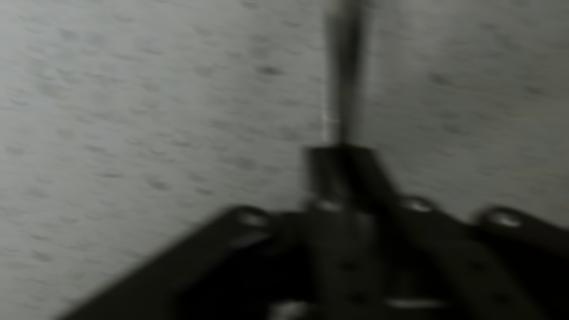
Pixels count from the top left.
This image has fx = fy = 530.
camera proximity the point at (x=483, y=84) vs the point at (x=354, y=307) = point at (x=354, y=307)
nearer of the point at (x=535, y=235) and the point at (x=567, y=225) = point at (x=535, y=235)
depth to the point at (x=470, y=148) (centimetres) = 19
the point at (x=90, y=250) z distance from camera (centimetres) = 19
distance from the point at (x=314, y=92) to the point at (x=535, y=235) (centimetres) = 8
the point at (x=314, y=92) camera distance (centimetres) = 17
